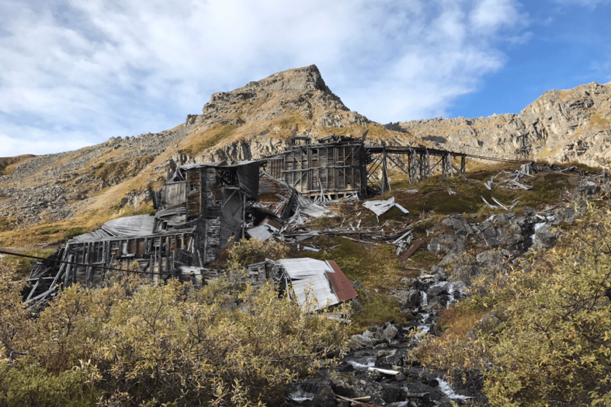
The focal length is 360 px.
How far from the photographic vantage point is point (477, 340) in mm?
10648

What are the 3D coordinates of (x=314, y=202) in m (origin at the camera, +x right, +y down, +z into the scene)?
(1.26, -0.08, 49.66)

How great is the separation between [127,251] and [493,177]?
48234 mm

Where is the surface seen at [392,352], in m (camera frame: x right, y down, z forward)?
(4.09, 6.98, 17.00)

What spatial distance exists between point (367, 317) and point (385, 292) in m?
4.55

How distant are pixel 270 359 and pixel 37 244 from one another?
1835 inches

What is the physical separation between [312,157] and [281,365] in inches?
1846

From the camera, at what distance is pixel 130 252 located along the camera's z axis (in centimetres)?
2727

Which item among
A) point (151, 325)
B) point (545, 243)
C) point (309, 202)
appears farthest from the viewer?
point (309, 202)

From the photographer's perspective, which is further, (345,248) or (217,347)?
(345,248)

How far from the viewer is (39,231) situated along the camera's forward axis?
54156mm

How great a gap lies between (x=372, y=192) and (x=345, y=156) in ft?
25.7

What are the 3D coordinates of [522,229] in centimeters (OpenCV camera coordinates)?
(1808, 219, 3028)

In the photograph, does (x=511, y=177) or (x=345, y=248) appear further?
(x=511, y=177)

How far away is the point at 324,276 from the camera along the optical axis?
23.7 m

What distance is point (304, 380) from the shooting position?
12789 millimetres

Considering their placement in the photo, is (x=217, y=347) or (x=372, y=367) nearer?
(x=217, y=347)

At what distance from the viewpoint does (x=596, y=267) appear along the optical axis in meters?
7.05

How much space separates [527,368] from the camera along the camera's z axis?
7.97m

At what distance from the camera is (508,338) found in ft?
31.2

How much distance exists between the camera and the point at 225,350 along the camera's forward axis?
940 centimetres

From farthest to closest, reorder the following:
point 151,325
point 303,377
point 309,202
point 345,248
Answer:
point 309,202
point 345,248
point 303,377
point 151,325

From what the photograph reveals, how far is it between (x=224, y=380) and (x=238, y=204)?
24780mm
